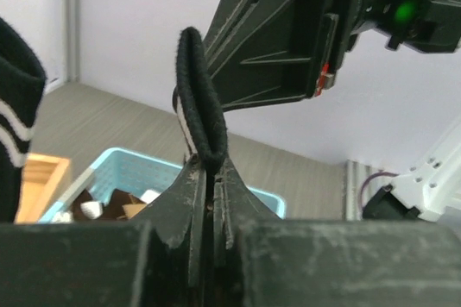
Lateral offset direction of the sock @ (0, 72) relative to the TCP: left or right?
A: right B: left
B: left
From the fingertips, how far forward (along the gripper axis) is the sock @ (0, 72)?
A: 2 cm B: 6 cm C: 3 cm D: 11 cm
C: 3 cm
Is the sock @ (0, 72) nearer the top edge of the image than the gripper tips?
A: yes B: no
A: yes
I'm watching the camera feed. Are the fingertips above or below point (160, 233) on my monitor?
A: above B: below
A: above
